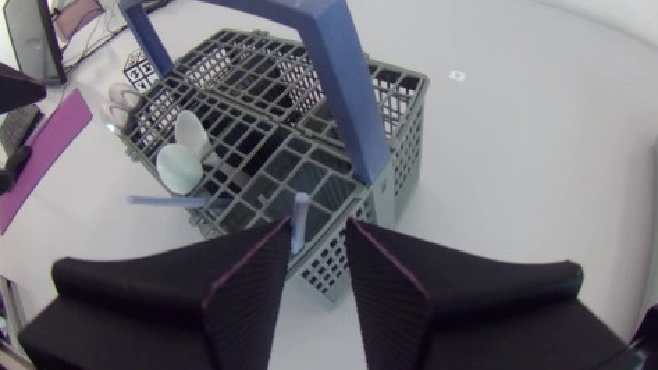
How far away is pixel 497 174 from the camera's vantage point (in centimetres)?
26.3

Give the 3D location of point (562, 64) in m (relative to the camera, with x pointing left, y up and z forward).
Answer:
(-0.309, 0.144, 0.308)

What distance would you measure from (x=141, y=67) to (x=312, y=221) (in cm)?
46.1

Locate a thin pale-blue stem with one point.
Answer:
(298, 221)

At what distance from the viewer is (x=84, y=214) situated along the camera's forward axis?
35.2 centimetres

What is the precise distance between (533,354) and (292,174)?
130 mm

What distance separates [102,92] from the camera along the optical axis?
53.0cm

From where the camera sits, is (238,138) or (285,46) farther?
(285,46)

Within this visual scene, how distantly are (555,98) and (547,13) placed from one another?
0.214 metres

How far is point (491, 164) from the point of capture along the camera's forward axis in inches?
10.61

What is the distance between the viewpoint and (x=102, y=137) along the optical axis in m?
0.439

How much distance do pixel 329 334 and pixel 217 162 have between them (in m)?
0.154

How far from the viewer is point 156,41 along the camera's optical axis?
21.9 cm

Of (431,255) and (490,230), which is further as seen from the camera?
(490,230)

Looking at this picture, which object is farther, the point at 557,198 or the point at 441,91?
the point at 441,91

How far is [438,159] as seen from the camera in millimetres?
287

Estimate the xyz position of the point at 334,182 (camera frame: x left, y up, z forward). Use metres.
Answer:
(-0.003, 0.001, 0.156)

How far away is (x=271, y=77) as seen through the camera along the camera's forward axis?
21.1 centimetres
